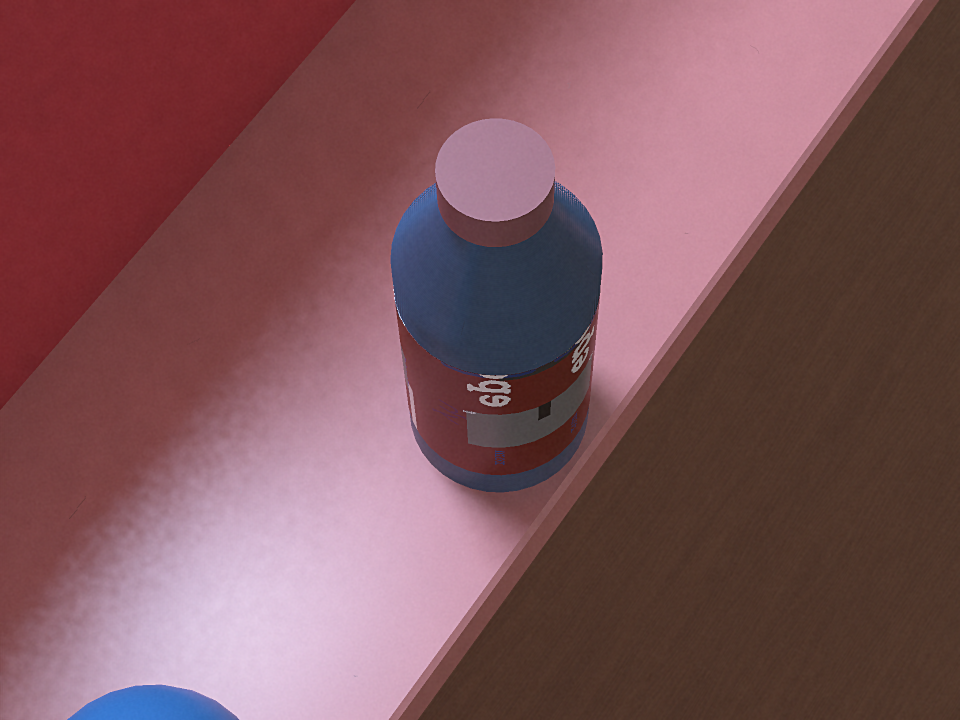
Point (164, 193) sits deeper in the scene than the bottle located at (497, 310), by 13.5 cm.
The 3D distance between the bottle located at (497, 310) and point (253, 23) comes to 17.8 cm.
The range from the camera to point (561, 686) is 135.8 cm.
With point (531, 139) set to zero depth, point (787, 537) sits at 95.9 cm.
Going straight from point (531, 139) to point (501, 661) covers 96.3 cm.
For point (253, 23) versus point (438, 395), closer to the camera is point (438, 395).
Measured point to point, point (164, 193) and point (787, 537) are 90.1 cm apart.
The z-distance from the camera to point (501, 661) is 136.7 cm.
